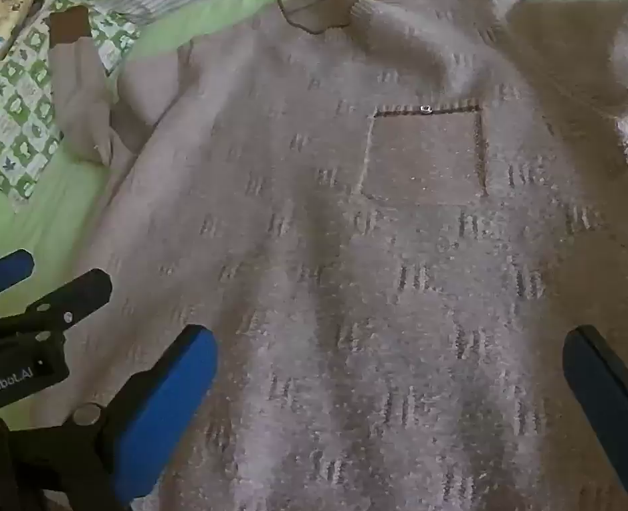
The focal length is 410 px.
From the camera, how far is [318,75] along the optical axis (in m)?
0.338

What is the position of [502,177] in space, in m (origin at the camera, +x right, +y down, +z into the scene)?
(0.114, -0.047, 0.229)

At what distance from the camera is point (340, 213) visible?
261 mm

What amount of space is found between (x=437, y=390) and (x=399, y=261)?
0.077 metres

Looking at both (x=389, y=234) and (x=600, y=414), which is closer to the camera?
(x=600, y=414)

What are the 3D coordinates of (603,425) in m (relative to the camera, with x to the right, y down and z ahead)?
(0.062, 0.041, 0.071)

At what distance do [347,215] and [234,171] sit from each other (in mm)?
107

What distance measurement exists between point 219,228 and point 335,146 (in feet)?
0.332

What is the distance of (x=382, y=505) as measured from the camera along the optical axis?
0.164 meters

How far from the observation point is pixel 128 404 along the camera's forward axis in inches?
3.06

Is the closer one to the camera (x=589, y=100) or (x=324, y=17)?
(x=589, y=100)

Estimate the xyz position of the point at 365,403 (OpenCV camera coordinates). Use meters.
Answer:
(0.024, 0.075, 0.199)

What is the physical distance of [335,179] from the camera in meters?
0.276

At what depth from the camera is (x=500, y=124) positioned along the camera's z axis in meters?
0.238

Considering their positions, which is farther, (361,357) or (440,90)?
(440,90)

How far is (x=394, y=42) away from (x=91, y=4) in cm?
58.7

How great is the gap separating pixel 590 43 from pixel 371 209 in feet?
0.671

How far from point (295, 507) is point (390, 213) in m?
0.176

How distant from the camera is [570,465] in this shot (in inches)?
5.43

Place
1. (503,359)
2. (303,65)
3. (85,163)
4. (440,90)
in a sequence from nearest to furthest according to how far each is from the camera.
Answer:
(503,359) < (440,90) < (303,65) < (85,163)

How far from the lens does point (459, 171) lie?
0.242m

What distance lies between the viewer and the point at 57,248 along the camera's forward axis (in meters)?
0.418

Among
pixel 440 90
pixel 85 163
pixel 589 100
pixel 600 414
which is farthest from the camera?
pixel 85 163
